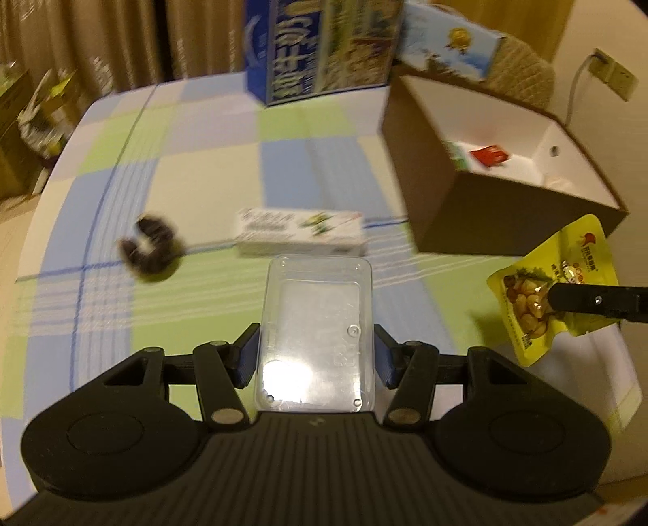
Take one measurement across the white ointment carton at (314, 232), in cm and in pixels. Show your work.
True size ≈ 12.8 cm
Opposite edges: (235, 232), (364, 232)
Size in pixels = 364 − 235 = 129 px
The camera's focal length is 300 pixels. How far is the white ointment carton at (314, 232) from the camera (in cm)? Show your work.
Depth = focal length × true size / size in pixels = 300 × 12.8 / 129 = 29.8 cm
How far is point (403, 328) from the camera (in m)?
0.27
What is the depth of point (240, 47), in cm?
116.4
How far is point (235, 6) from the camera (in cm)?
97.7
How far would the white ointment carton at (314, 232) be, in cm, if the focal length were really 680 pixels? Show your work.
Depth = focal length × true size / size in pixels = 680 × 12.8 / 129 = 67.5 cm
